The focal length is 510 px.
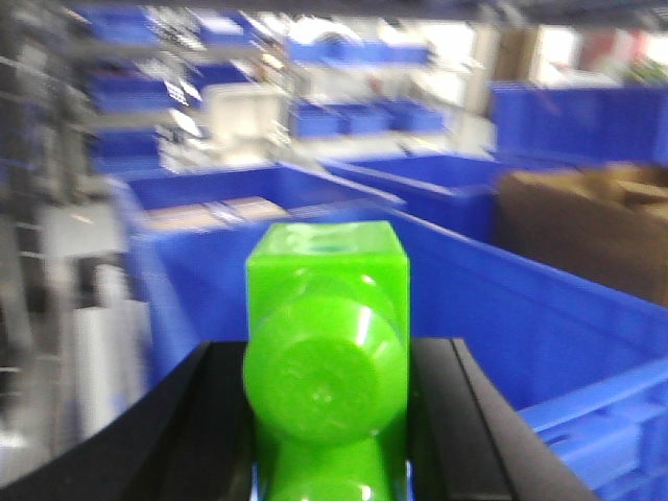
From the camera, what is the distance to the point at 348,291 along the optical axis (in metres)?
0.092

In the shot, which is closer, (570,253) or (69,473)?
(69,473)

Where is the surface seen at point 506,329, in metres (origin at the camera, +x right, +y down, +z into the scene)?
(0.179, 0.099, 0.500)

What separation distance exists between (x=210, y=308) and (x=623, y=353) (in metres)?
0.422

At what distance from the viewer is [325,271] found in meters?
0.095

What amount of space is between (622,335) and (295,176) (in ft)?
2.298

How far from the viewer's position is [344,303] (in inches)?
3.54

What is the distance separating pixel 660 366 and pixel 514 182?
1.515 feet

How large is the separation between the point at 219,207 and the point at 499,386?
673 millimetres

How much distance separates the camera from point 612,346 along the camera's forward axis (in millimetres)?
405

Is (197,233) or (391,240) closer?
(391,240)

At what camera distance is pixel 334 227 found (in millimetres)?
125

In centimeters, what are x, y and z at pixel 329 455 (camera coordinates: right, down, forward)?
(0.1, 4.1, 9.2)

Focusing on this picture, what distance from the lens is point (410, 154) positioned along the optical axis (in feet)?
4.056

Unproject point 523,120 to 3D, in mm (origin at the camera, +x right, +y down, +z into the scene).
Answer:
(445, -236, 1143)

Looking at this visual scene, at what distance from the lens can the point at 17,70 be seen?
0.704 metres

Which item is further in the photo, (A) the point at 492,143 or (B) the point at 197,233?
(A) the point at 492,143

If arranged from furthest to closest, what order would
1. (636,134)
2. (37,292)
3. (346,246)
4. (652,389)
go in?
(636,134)
(37,292)
(652,389)
(346,246)

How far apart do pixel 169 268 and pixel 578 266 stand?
49.0 centimetres

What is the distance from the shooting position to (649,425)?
32.0cm

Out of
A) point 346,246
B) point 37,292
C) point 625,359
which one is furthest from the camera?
point 37,292

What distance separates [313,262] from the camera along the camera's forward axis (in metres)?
0.096

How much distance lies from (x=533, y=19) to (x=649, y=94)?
0.391m
